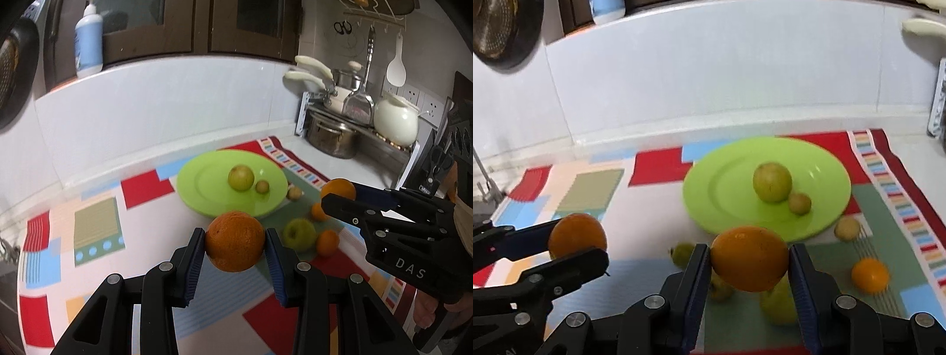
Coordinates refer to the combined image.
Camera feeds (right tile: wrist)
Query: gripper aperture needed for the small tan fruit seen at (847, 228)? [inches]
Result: 1.2 in
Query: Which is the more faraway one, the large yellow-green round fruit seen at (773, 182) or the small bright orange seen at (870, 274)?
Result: the large yellow-green round fruit
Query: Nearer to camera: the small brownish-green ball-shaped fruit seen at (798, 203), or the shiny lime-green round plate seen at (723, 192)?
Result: the small brownish-green ball-shaped fruit
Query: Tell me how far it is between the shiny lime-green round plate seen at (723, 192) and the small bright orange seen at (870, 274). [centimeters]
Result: 21.4 cm
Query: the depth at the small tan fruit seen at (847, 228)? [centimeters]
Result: 27.5 cm
